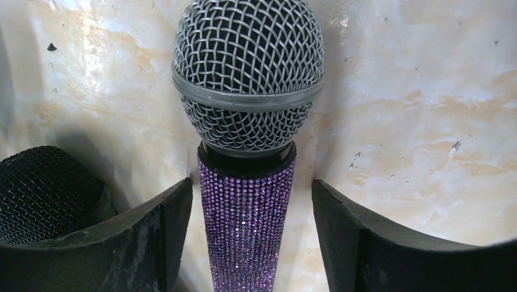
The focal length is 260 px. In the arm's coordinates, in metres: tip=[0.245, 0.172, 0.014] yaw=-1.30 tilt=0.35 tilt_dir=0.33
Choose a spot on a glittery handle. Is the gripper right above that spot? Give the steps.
Glittery handle: at (244, 203)
Where the gripper would land: (251, 184)
Error right in the picture ≈ -0.001 m
Error up in the picture ≈ 0.023 m (as if seen from straight overhead; perspective puts the point's pixel below the landing spot)
Picture right, in the arm's axes = (cos(yaw), sin(yaw)) = (cos(-1.30), sin(-1.30)) = (0.267, -0.964)
Picture up, in the arm's axes = (-sin(yaw), cos(yaw)) = (0.964, 0.267)
Move = error right × picture right + error up × picture up = -0.001 × (0.267, -0.964) + 0.023 × (0.964, 0.267) = (0.022, 0.007) m
New position = tip + move = (0.245, 0.172) + (0.022, 0.007) = (0.267, 0.179) m
Length of the move = √(0.022² + 0.007²) = 0.023 m
Lined up (within 0.02 m)? 0.023 ≥ 0.02, so no
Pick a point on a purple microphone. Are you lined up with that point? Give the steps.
Purple microphone: at (248, 66)
Where the gripper would land: (251, 184)
Error right in the picture ≈ 0.001 m
Error up in the picture ≈ 0.075 m
Picture right, in the arm's axes = (cos(yaw), sin(yaw)) = (cos(-1.30), sin(-1.30)) = (0.267, -0.964)
Picture up, in the arm's axes = (-sin(yaw), cos(yaw)) = (0.964, 0.267)
Move = error right × picture right + error up × picture up = 0.001 × (0.267, -0.964) + 0.075 × (0.964, 0.267) = (0.073, 0.019) m
New position = tip + move = (0.245, 0.172) + (0.073, 0.019) = (0.318, 0.191) m
Length of the move = √(0.073² + 0.019²) = 0.075 m
Lined up (within 0.02 m)? 0.075 ≥ 0.02, so no
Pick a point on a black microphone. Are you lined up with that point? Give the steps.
Black microphone: at (56, 202)
Where the gripper would land: (251, 184)
Error right in the picture ≈ -0.086 m
Error up in the picture ≈ 0.012 m (as if seen from straight overhead; perspective puts the point's pixel below the landing spot)
Picture right, in the arm's axes = (cos(yaw), sin(yaw)) = (cos(-1.30), sin(-1.30)) = (0.267, -0.964)
Picture up, in the arm's axes = (-sin(yaw), cos(yaw)) = (0.964, 0.267)
Move = error right × picture right + error up × picture up = -0.086 × (0.267, -0.964) + 0.012 × (0.964, 0.267) = (-0.011, 0.086) m
New position = tip + move = (0.245, 0.172) + (-0.011, 0.086) = (0.234, 0.258) m
Length of the move = √((-0.011)² + 0.086²) = 0.087 m
Lined up (within 0.02 m)? 0.087 ≥ 0.02, so no
